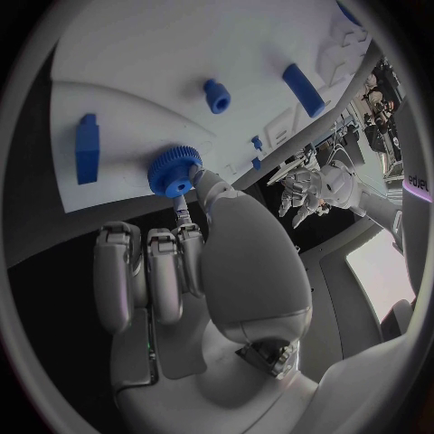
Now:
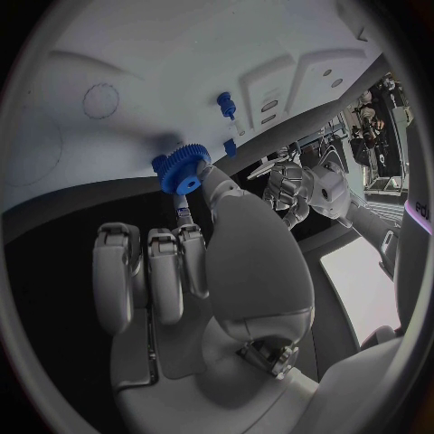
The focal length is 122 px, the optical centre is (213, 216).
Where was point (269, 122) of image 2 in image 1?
[282, 141]
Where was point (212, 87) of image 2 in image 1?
[249, 135]
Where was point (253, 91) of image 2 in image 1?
[271, 132]
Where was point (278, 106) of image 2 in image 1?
[287, 131]
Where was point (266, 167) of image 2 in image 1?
[284, 171]
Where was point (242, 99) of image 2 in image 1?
[264, 135]
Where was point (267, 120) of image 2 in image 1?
[280, 141]
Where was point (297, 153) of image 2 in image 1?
[312, 152]
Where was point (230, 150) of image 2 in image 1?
[256, 165]
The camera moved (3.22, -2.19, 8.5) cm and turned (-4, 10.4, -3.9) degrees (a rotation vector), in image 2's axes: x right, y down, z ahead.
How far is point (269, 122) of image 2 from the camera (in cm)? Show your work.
Same point in image 1: (282, 141)
Lens distortion: too large to triangulate
Depth ≈ 16.7 cm
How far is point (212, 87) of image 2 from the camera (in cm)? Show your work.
Same point in image 1: (249, 135)
Lens distortion: too large to triangulate
Depth ≈ 7.7 cm
